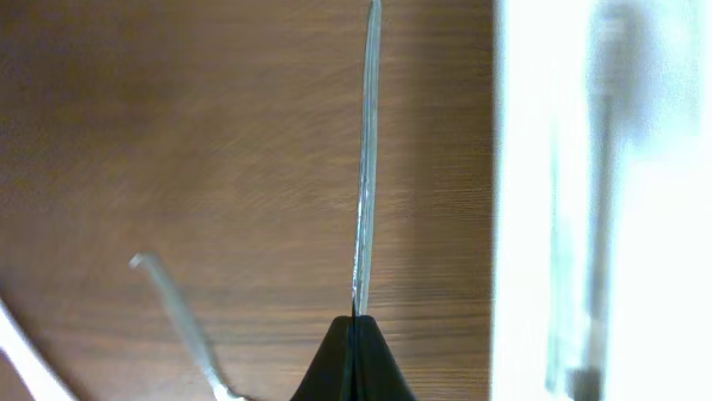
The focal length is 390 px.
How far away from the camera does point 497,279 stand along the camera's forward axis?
221 mm

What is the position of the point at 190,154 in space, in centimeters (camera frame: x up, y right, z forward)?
(2.8, -10.1, 23.5)

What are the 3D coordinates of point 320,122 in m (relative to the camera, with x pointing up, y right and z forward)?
(0.047, -0.021, 0.231)

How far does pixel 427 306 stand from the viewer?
0.733ft

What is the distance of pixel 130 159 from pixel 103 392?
0.467ft

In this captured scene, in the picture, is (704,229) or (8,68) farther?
(8,68)

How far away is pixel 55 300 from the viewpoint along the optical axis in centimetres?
23.7

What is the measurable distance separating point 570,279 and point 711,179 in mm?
98

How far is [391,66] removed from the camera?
0.230 metres

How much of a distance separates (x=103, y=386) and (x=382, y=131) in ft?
0.747

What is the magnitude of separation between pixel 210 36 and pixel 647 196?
0.274 m

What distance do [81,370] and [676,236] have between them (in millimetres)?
359

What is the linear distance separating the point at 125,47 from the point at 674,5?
1.081 ft

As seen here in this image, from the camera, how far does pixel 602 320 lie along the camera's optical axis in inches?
8.48

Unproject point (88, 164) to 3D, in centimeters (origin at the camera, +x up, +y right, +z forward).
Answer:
(2.3, -16.6, 23.9)

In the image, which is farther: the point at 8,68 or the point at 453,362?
the point at 8,68

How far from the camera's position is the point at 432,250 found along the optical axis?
22.4 cm

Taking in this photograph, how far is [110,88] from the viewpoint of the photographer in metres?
0.240

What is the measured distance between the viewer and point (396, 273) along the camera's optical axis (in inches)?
8.87

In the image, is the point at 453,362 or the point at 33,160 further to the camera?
the point at 33,160

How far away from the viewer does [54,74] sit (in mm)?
243
